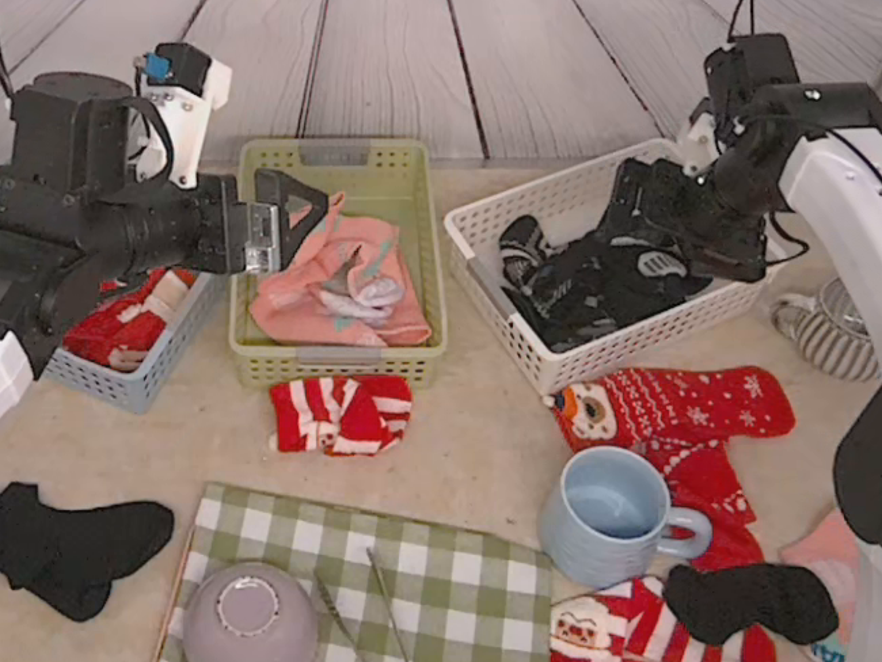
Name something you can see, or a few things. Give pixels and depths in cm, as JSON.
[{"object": "black blue sport sock", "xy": [538, 277], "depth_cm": 106.1}, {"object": "black sock with blue patch", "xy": [68, 562], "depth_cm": 92.3}, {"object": "red white striped Santa sock", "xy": [715, 604], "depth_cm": 87.6}, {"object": "lilac ceramic bowl", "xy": [251, 627], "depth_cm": 81.0}, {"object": "black sock near mug", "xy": [797, 601], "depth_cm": 85.8}]
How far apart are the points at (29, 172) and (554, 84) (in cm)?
77.7
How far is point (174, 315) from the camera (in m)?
1.025
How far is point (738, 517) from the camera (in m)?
0.917
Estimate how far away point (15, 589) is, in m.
0.890
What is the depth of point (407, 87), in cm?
119.1
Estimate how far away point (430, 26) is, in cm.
113.1
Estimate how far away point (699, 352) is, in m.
1.057
